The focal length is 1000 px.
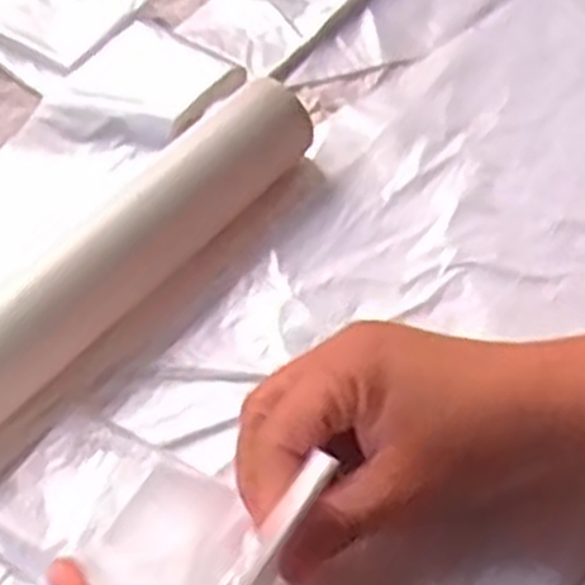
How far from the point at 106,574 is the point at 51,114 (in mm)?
223

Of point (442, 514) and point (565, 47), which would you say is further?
point (565, 47)

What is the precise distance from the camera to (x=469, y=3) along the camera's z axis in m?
0.51

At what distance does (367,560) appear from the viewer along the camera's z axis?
333mm

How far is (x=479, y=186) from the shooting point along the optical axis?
43.7 centimetres

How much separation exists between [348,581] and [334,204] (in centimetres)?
16.9

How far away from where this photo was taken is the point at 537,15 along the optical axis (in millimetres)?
495

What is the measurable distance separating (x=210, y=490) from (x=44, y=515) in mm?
57

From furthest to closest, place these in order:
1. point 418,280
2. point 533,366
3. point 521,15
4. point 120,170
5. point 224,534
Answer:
1. point 521,15
2. point 120,170
3. point 418,280
4. point 224,534
5. point 533,366

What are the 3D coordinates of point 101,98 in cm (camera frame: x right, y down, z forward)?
(-8.7, -8.9, 46.6)

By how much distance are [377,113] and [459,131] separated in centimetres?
3.9

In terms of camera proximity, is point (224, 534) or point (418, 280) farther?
point (418, 280)

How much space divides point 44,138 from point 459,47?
203mm

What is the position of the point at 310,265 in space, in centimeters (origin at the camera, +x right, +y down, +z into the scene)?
(0.8, -1.1, 41.6)

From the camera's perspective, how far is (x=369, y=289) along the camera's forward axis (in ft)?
1.34

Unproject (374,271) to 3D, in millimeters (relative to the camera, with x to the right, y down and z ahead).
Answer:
(34, -9, 412)

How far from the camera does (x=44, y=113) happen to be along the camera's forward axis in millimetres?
464

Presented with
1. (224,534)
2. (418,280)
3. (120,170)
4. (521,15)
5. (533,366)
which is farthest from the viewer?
(521,15)

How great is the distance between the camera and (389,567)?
0.33m

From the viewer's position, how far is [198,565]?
342 mm

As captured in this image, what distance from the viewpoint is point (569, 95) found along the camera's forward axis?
0.46 metres

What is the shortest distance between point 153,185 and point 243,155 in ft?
0.13

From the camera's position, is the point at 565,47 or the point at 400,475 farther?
the point at 565,47
